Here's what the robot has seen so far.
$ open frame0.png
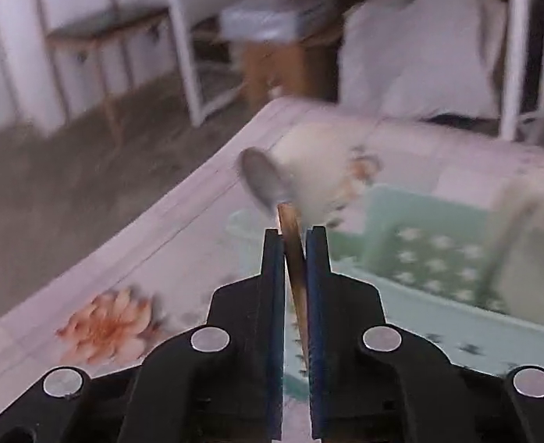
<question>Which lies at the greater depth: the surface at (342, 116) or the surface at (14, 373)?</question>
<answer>The surface at (342, 116)</answer>
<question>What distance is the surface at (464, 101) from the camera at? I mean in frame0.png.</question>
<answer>About 1.44 m</answer>
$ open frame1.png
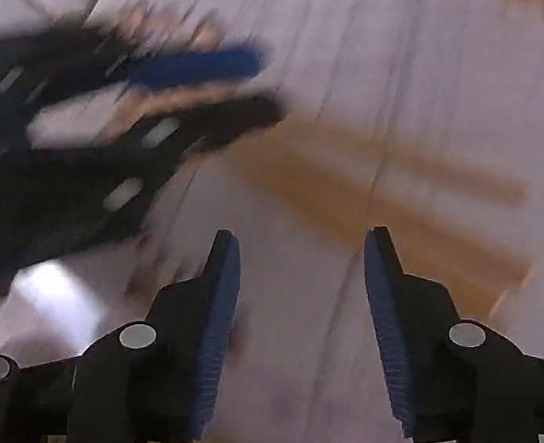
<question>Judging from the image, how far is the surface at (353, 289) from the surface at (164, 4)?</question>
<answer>About 0.26 m</answer>
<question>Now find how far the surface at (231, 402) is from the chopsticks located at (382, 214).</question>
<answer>About 0.09 m</answer>
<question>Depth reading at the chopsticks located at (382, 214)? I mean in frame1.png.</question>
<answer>About 0.17 m</answer>
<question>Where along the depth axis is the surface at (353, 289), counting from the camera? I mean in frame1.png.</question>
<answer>About 0.17 m</answer>
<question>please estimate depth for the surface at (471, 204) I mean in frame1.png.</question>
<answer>About 0.15 m</answer>
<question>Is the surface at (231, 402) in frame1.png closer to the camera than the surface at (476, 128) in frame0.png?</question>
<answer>Yes</answer>
